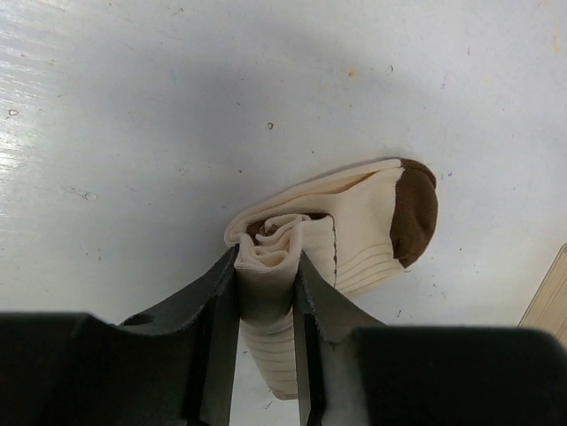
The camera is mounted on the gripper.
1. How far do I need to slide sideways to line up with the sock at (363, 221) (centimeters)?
4.8 centimetres right
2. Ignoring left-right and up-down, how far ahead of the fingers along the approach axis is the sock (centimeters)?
3.3 centimetres
